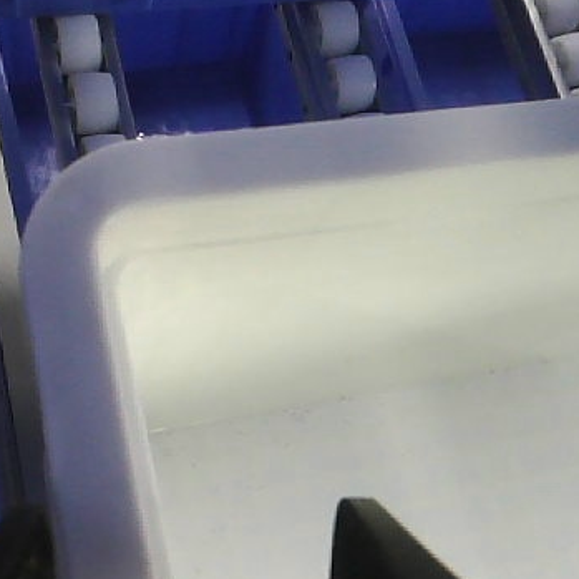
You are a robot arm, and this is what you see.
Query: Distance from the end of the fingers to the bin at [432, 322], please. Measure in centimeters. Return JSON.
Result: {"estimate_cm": 16.7}
